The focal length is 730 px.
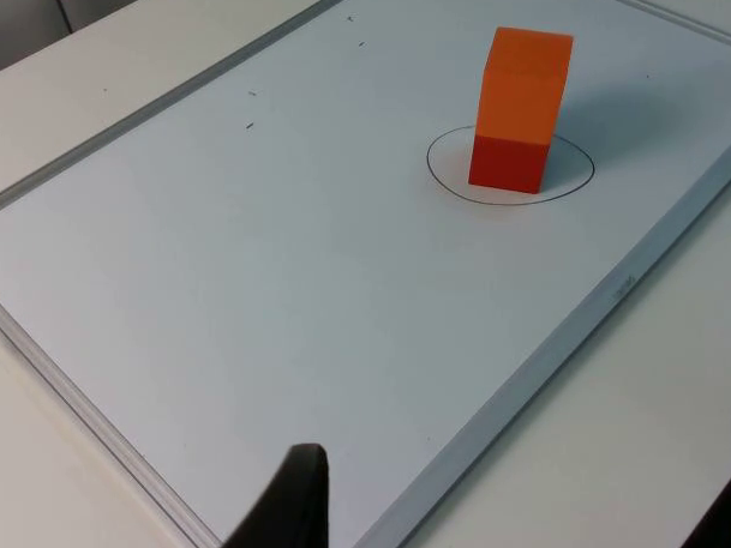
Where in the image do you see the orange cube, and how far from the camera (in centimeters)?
(526,84), 45.5 centimeters

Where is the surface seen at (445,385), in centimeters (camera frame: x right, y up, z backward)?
(4.8, -6.6, -43.4)

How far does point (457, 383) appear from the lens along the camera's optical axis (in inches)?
17.14

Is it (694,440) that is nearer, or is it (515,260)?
(694,440)

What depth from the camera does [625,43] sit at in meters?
0.64

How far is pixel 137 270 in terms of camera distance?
50.5cm

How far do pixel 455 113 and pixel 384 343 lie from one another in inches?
8.93

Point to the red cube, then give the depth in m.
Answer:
(509,163), 0.509 m

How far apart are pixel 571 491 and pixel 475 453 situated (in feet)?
0.17

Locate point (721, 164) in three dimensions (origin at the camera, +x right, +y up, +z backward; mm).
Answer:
(258, 79, -541)

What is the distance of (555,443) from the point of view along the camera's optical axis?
0.41 metres

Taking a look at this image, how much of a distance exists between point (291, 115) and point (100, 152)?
15.4 cm

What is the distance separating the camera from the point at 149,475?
16.08 inches

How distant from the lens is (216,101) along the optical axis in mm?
623

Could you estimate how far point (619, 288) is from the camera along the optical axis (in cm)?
47.5

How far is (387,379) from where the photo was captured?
439mm

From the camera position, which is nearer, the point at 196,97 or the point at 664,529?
the point at 664,529

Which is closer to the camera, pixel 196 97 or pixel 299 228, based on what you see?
pixel 299 228

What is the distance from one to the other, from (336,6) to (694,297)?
42.9 cm
